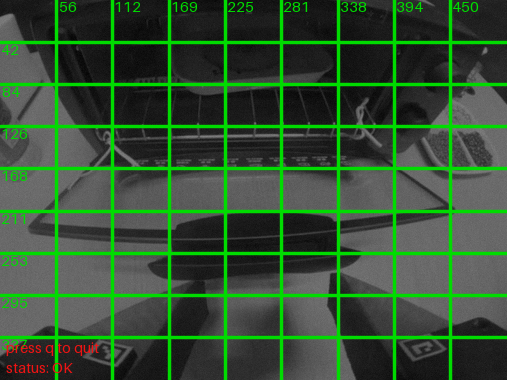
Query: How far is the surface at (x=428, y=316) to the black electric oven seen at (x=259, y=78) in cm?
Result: 24.0 centimetres
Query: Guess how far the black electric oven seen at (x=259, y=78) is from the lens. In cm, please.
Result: 23.0 centimetres
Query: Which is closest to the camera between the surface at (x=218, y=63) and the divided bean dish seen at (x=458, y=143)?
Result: the surface at (x=218, y=63)
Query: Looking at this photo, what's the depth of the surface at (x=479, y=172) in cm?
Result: 27.6 centimetres
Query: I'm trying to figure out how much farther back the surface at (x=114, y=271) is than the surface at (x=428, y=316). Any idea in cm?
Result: 11.3 centimetres
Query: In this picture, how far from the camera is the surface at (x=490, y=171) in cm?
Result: 28.1 centimetres
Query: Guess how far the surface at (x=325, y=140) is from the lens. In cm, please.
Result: 26.0 centimetres
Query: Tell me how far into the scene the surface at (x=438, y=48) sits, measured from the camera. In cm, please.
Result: 15.2 centimetres
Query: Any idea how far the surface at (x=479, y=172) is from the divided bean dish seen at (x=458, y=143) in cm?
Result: 5.6 centimetres
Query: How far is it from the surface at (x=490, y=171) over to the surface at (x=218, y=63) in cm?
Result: 39.3 centimetres
